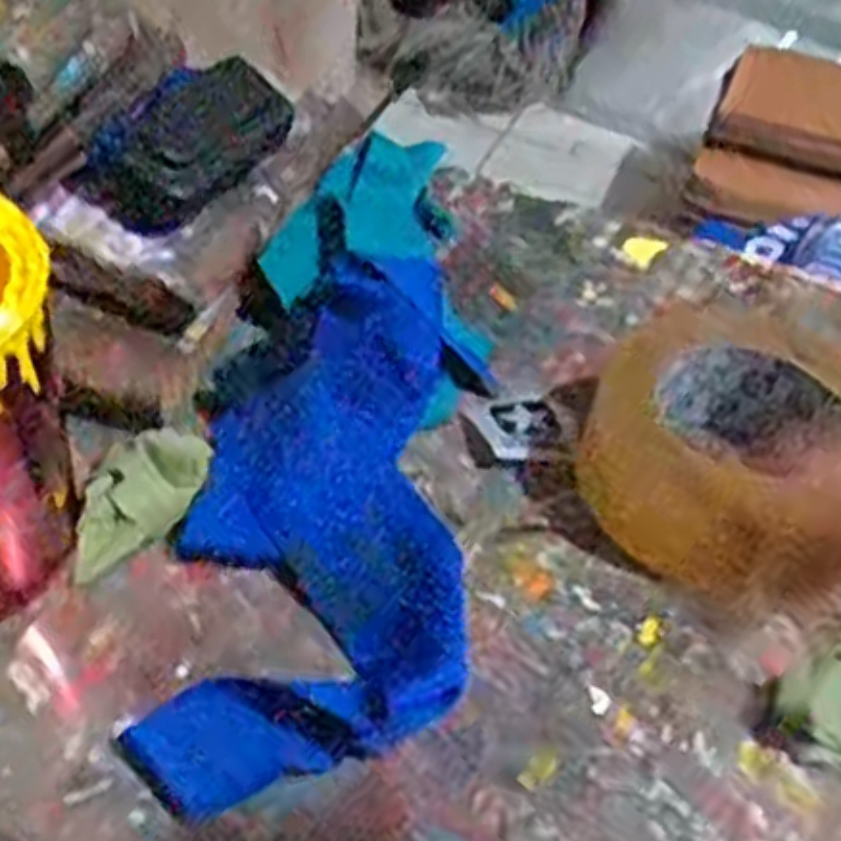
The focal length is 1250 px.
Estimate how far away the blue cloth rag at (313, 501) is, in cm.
52.0
